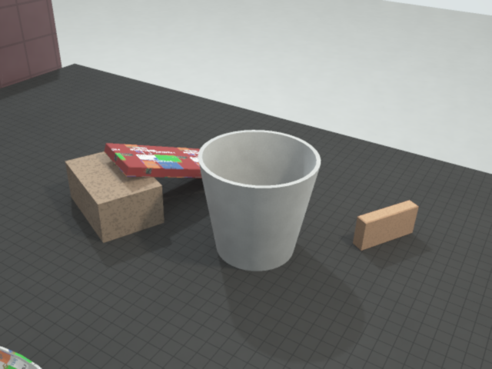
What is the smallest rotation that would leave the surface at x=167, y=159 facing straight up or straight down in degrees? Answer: Approx. 18 deg
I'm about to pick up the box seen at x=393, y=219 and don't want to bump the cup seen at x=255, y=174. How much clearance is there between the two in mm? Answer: Approx. 45 mm
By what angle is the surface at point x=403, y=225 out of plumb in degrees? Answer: Approx. 0 deg
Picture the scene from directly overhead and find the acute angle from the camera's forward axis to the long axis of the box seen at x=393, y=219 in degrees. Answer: Approx. 61 deg
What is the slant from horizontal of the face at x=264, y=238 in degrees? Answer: Approx. 81 deg
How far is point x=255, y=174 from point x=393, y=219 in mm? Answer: Approx. 119 mm
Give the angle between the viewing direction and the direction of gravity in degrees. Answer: Approx. 59 deg
